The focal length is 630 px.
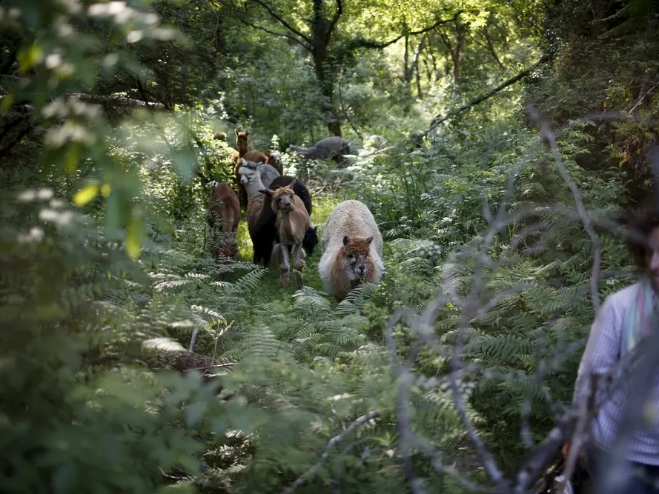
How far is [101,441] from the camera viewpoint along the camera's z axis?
220cm

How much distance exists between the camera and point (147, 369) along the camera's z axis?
176 inches

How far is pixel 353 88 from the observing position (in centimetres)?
2569

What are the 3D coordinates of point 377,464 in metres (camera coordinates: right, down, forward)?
(0.28, 1.26, 3.65)

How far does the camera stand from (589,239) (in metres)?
7.18

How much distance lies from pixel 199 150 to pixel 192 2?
2.93 m

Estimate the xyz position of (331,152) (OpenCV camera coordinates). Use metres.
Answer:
(0.07, -3.00, 20.13)

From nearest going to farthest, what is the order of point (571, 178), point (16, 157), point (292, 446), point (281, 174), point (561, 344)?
point (292, 446) → point (561, 344) → point (16, 157) → point (571, 178) → point (281, 174)

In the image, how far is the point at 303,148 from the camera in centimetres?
2113

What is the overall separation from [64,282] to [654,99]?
7508 mm

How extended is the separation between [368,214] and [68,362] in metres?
9.07

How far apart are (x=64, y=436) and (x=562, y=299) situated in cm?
468

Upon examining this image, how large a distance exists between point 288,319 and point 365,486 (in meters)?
3.47

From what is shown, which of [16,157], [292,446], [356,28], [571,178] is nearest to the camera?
[292,446]

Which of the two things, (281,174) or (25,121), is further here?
(281,174)

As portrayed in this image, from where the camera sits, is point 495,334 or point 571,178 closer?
point 495,334

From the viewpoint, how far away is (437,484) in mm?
3748

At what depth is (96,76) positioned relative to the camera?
5.76 meters

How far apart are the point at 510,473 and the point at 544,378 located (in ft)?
2.69

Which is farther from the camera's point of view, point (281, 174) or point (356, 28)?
point (356, 28)

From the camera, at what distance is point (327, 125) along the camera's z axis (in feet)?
75.1

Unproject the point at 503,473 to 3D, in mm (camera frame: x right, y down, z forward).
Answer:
(1352, 1760, 4873)

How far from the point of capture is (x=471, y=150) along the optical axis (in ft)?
45.1
